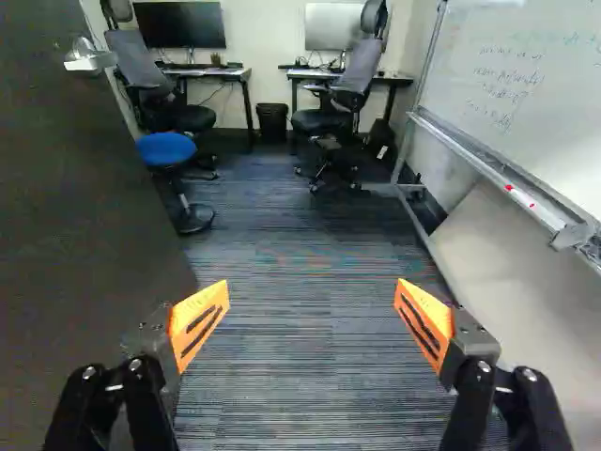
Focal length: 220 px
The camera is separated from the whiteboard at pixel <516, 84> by 78.5 cm.
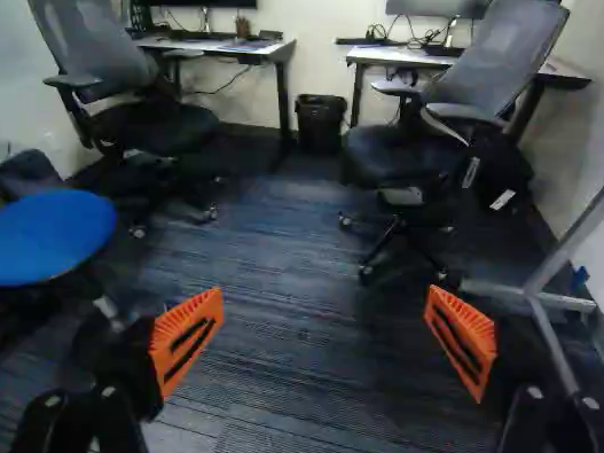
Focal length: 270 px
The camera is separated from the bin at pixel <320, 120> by 206.2 cm.
